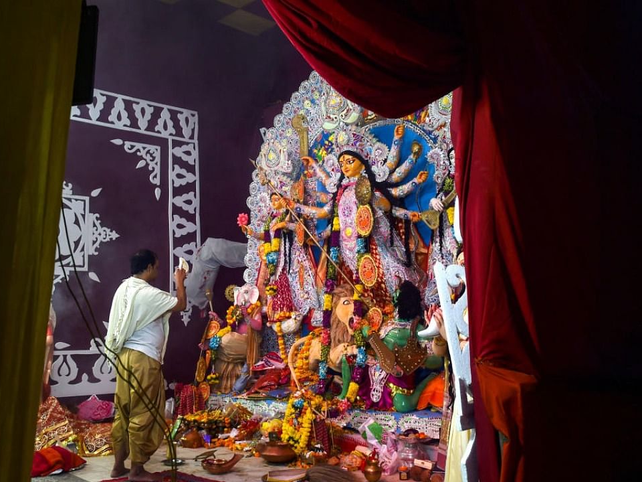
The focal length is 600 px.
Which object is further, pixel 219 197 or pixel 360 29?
pixel 219 197

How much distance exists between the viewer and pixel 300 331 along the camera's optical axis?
677 cm

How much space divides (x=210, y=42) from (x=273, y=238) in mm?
3094

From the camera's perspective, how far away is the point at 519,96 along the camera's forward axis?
2.65m

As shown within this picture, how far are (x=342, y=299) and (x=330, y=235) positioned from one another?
81 cm

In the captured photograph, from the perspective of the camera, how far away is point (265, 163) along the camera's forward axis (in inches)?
290

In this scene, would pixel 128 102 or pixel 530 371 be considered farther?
pixel 128 102

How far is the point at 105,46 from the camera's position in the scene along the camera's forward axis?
24.2 feet

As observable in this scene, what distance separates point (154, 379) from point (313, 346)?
2.04 m

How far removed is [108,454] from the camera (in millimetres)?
5633

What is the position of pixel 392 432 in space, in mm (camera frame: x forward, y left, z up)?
(5089, -590, -1594)

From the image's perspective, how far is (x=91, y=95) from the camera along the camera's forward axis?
1792 millimetres

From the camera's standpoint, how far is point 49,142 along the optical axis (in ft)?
4.99

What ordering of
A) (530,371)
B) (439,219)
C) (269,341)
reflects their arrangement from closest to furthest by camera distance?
(530,371) < (439,219) < (269,341)

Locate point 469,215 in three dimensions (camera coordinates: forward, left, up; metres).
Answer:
(2.71, -0.65, 0.11)

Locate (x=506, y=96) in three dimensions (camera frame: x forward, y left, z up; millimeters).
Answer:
(2628, -786, 613)

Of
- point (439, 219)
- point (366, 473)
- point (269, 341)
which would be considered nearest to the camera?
point (366, 473)

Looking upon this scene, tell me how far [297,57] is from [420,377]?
455 centimetres

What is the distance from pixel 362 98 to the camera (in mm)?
2744

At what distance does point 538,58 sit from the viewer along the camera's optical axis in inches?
106

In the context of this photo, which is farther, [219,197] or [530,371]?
[219,197]

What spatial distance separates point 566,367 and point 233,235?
6.13 meters

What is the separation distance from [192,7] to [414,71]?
6317 millimetres
